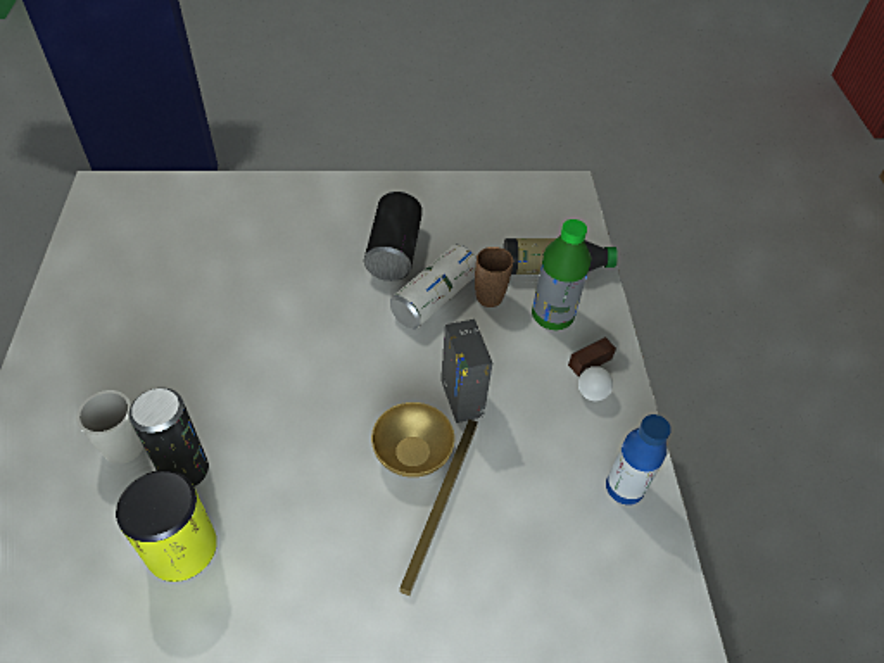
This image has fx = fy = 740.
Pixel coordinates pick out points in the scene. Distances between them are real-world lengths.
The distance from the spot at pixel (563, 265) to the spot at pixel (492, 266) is 132 millimetres.
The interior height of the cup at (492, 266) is 67 millimetres.
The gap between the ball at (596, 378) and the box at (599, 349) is 7 millimetres.
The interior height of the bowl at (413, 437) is 33 millimetres.
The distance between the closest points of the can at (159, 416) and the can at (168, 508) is 29 millimetres.
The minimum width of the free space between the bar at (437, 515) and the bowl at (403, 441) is 8 millimetres.
